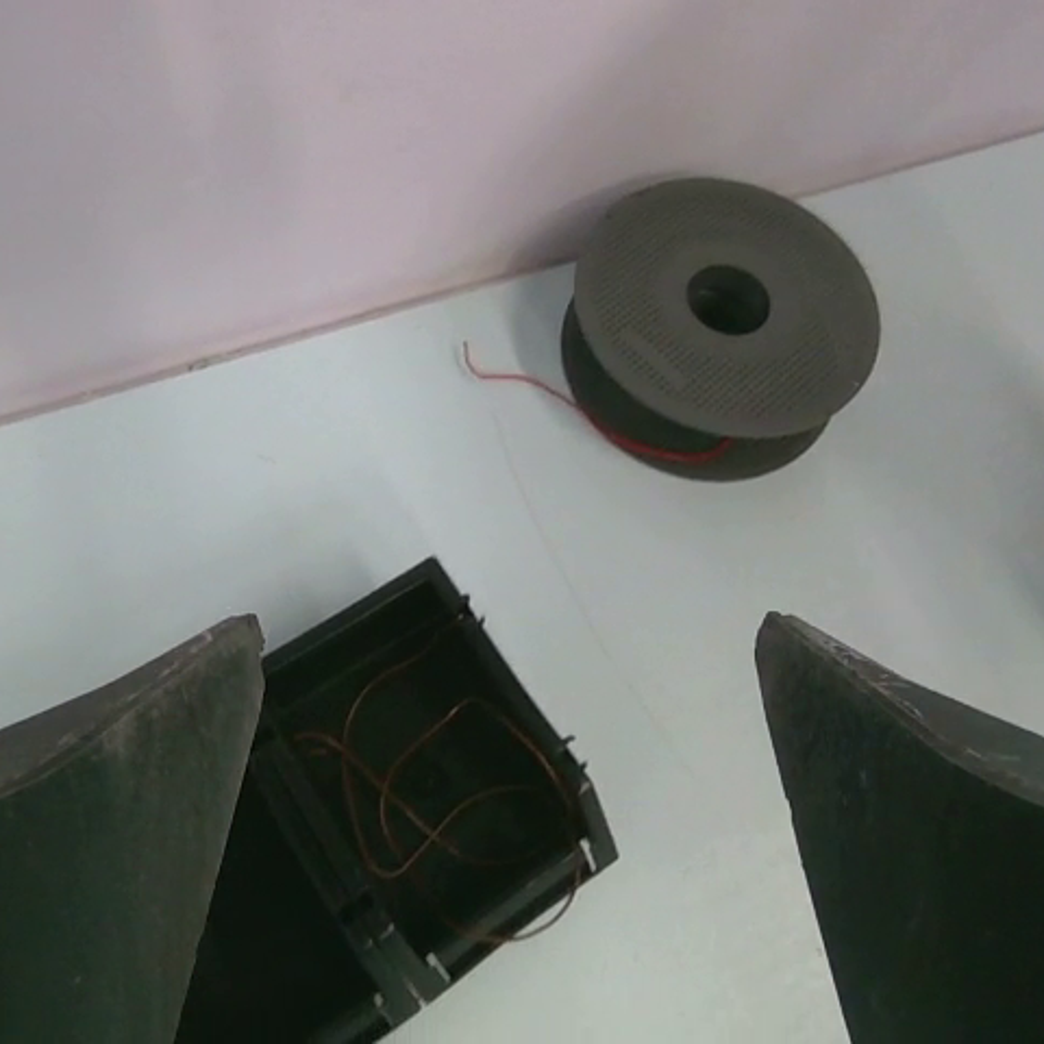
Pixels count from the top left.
The spool has a width of 0.196 m.
The camera sees the spool at a depth of 0.566 m.
